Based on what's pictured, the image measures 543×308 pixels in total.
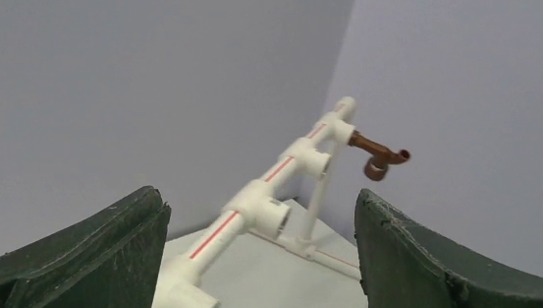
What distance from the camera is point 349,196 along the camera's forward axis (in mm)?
1102

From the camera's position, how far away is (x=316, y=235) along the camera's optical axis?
3.496 feet

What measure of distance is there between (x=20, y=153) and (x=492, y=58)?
2.700ft

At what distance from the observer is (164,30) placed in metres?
0.686

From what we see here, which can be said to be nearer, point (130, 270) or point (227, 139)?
point (130, 270)

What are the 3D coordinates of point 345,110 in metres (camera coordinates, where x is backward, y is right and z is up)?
(-0.760, 0.131, 0.077)

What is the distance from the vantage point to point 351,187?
1.093m

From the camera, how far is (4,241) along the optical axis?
2.244ft

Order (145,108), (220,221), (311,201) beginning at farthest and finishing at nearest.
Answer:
1. (311,201)
2. (145,108)
3. (220,221)

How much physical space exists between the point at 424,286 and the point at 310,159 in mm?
475

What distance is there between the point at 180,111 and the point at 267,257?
0.393 m

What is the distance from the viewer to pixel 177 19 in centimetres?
69.1

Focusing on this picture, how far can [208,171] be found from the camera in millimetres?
916

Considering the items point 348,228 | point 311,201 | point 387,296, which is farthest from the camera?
point 348,228

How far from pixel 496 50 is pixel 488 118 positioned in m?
0.127

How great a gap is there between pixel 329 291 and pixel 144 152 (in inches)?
18.79

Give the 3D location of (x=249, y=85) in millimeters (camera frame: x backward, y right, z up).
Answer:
(-871, -44, 141)

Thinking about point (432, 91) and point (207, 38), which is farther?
point (432, 91)

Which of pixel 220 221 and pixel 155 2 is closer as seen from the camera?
pixel 220 221

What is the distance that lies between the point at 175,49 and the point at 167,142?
17.9 cm

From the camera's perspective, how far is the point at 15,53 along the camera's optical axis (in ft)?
1.840

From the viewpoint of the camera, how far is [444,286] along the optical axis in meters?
0.069

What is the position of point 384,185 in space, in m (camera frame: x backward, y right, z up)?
(-1.013, 0.268, -0.074)
